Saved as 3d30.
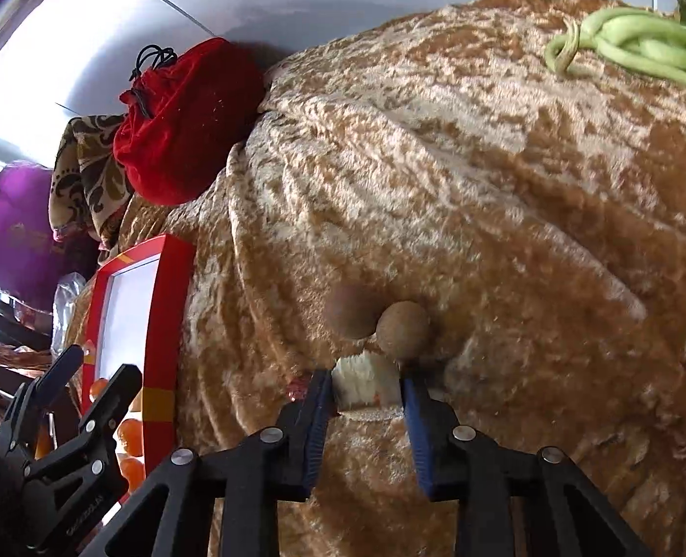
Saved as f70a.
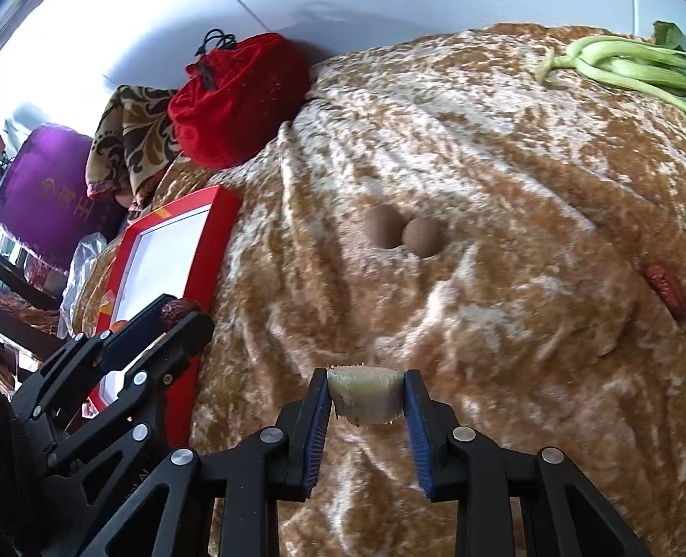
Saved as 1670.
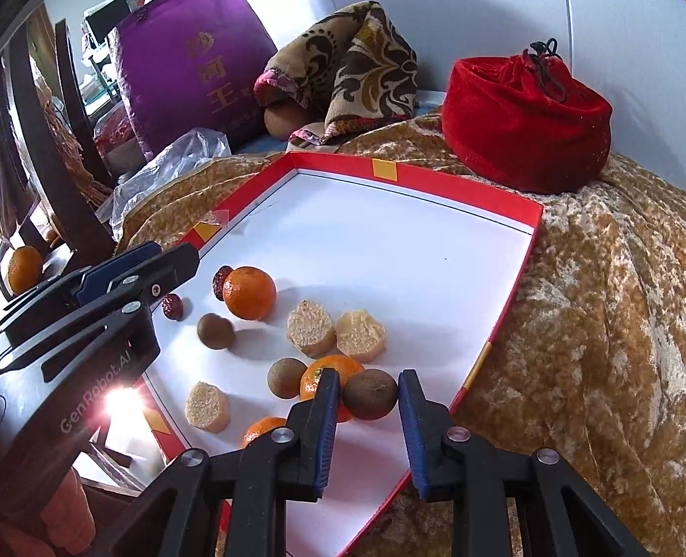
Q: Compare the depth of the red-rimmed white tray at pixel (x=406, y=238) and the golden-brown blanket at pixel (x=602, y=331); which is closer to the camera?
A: the golden-brown blanket
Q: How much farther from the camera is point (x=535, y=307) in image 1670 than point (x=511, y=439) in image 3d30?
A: 6.9 cm
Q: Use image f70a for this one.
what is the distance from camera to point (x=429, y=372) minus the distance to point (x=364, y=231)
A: -2.8 cm
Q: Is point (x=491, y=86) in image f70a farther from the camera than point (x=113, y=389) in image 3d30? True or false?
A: true
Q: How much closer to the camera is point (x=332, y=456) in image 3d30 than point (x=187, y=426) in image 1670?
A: 4.0 cm
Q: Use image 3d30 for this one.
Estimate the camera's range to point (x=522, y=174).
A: 9.8 cm
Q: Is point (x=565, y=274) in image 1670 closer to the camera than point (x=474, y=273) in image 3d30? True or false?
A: false
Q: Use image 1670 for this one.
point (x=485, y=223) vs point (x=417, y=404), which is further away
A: point (x=485, y=223)
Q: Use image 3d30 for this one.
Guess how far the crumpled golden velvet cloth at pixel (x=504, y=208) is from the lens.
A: 9.0 cm
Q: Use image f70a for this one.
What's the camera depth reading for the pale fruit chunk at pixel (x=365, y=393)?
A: 10.4 cm
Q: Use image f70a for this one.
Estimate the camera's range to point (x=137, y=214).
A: 38.6 cm
